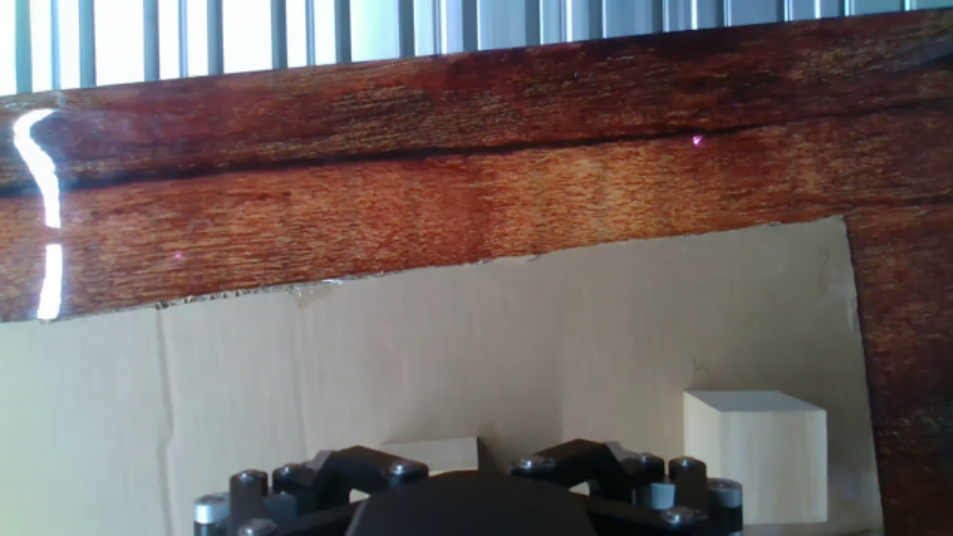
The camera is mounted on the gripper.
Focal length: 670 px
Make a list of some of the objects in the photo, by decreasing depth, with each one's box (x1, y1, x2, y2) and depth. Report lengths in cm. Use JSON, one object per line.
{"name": "brown cardboard sheet", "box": [0, 219, 882, 536], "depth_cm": 41.2}
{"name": "wooden block", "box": [381, 436, 478, 476], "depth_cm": 38.2}
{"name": "wooden block", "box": [683, 392, 828, 524], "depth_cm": 35.8}

